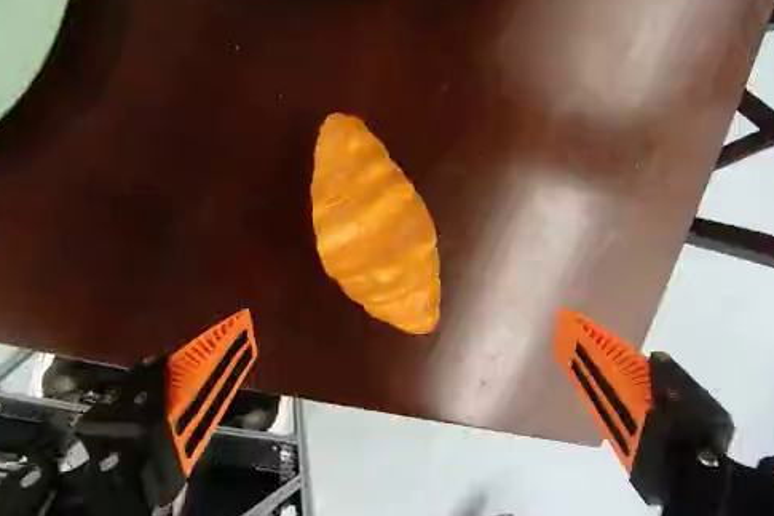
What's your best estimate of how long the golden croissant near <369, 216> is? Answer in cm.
Somewhere around 11.5 cm.
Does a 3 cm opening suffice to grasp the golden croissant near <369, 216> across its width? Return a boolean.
false
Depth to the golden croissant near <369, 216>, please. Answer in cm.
Roughly 20.2 cm.
